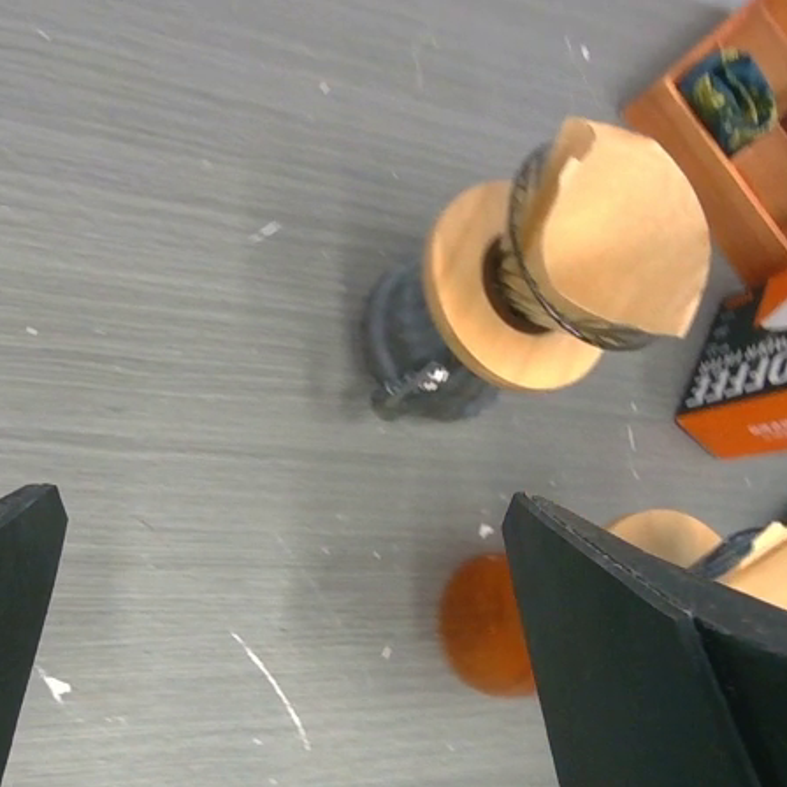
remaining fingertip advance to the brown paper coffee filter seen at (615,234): 8.0 in.
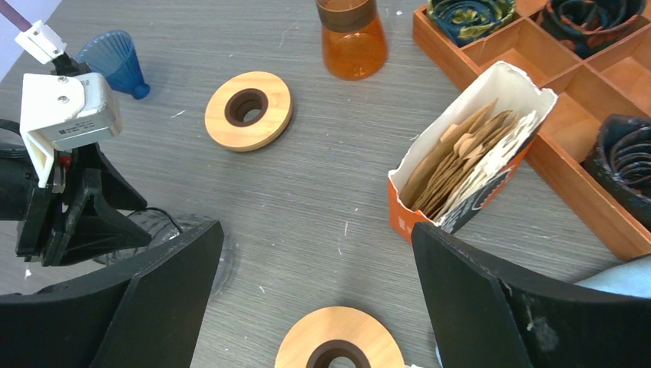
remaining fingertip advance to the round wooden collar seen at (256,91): 11.8 in.
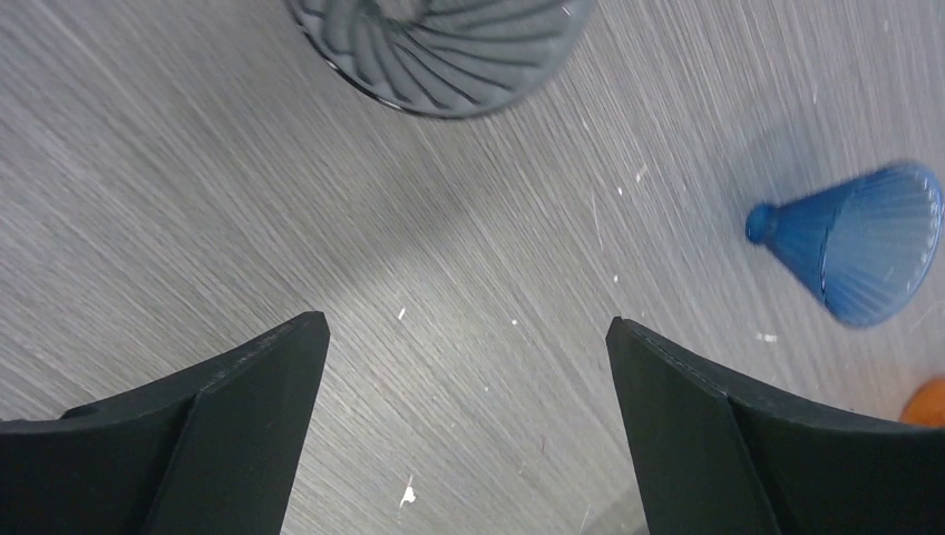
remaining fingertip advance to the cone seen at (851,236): 4.4 in.
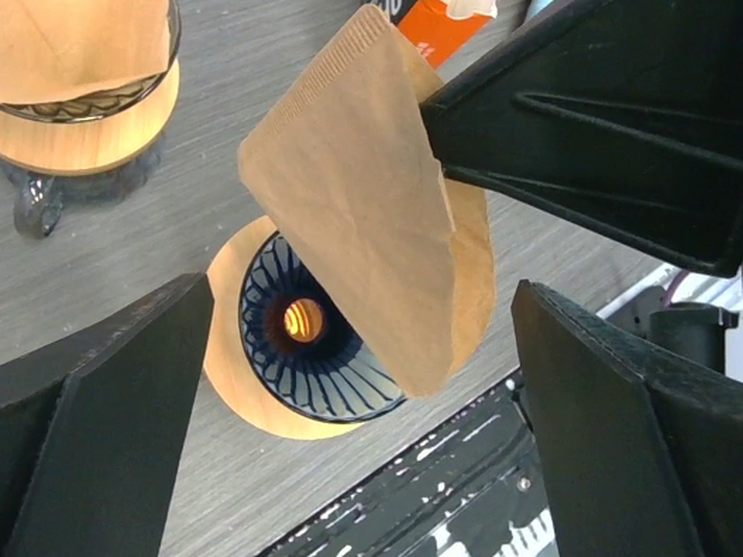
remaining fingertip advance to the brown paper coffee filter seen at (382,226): 1.0 in.
